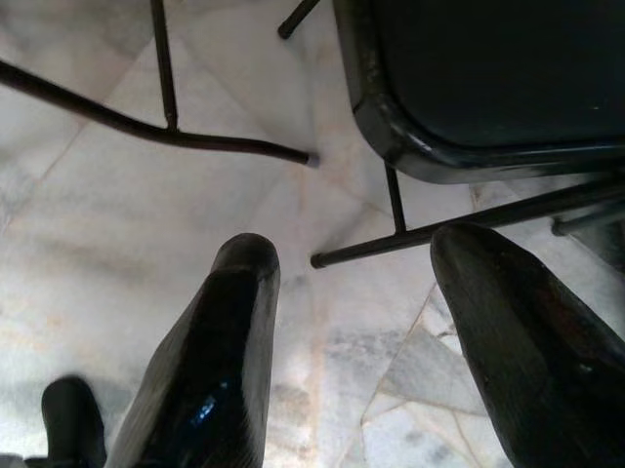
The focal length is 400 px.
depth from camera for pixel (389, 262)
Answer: 26 inches
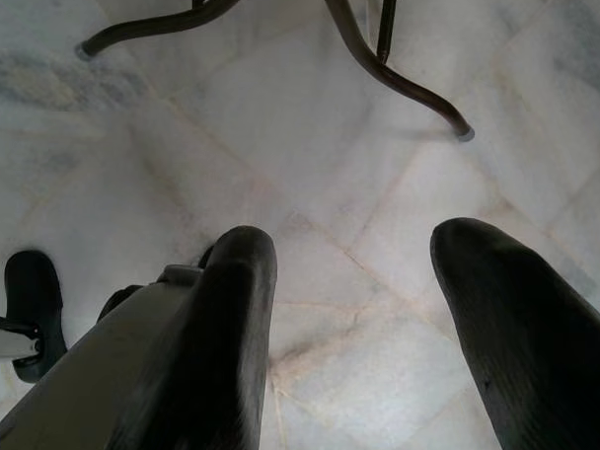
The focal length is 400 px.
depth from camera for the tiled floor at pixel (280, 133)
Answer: 25 inches
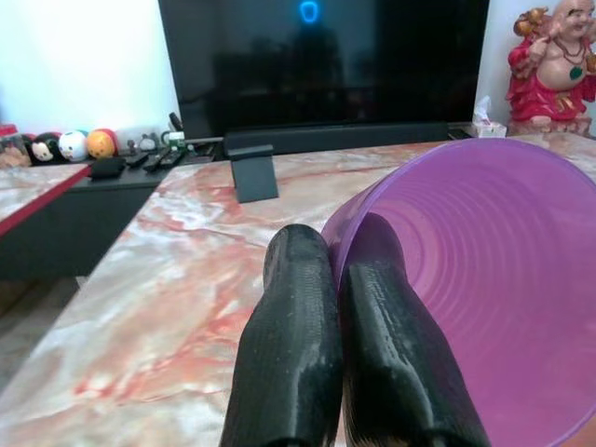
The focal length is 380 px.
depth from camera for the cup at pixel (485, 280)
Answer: 5 inches
